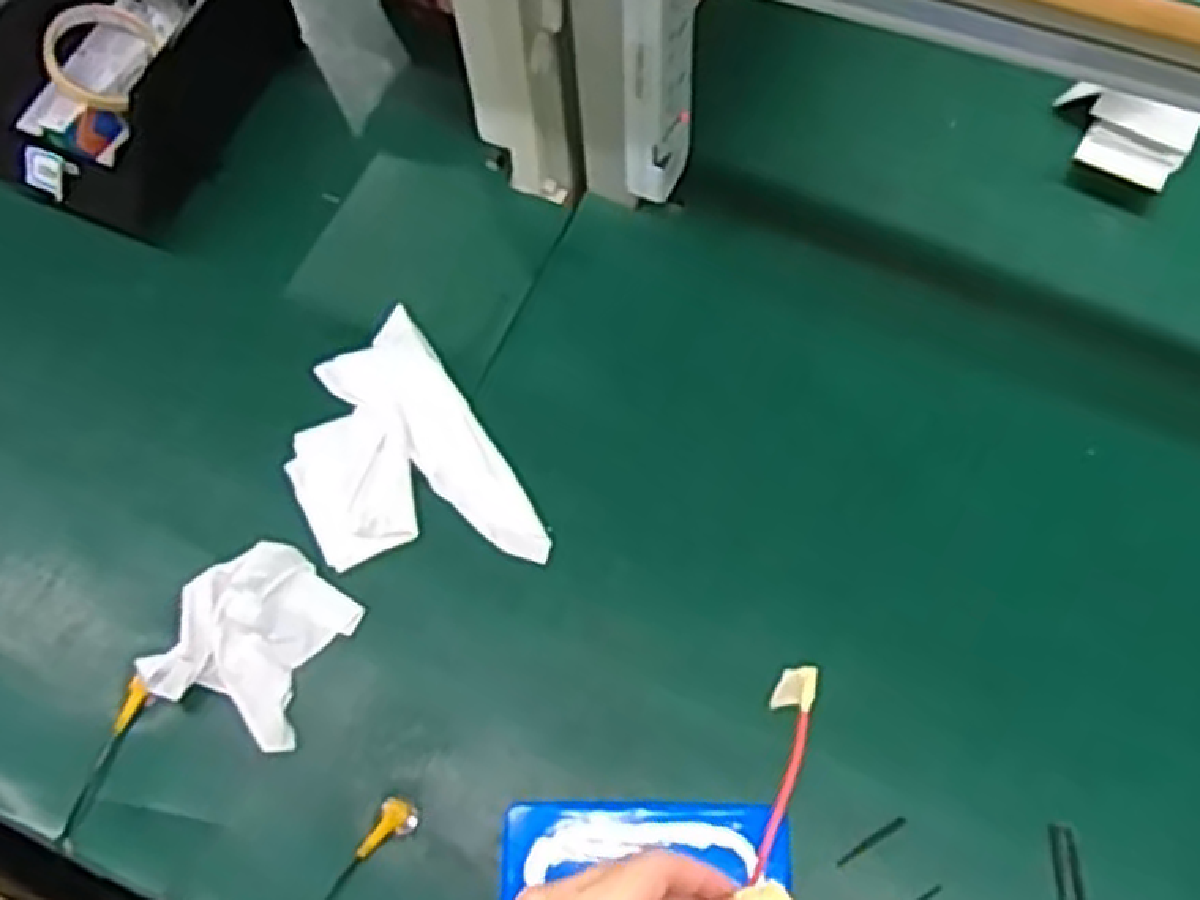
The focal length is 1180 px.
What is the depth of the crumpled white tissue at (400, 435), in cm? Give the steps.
Endpoints: (388, 315), (547, 561)
Real span ≈ 20.8 cm
Span in the image = √((547 − 388)² + (561 − 315)²) = 293 px
Distance = focal length × real span ÷ span in the image = 1180 × 20.8 ÷ 293 = 83.8 cm
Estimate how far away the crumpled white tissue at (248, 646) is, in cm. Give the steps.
Endpoints: (260, 540), (177, 700)
Real span ≈ 11.9 cm
Span in the image = √((260 − 177)² + (700 − 540)²) = 180 px
Distance = focal length × real span ÷ span in the image = 1180 × 11.9 ÷ 180 = 78.0 cm
